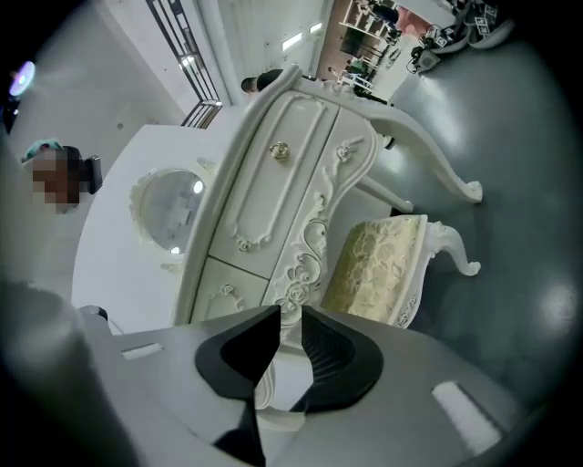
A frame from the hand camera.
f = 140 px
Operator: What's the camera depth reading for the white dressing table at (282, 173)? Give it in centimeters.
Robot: 21.1
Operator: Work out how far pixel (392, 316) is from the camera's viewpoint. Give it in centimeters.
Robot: 18.0
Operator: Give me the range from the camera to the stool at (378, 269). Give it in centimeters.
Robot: 22.9
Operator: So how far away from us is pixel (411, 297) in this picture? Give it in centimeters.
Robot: 17.8
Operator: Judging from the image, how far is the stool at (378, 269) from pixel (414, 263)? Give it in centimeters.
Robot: 6.6
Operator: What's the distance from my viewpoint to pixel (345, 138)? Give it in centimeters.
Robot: 20.3
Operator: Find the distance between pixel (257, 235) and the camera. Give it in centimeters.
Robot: 22.0
